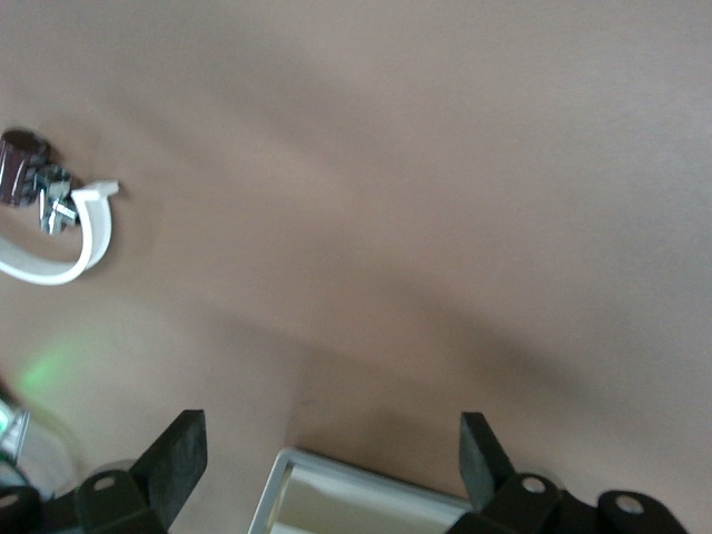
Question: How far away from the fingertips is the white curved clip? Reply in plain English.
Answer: 40.5 centimeters away.

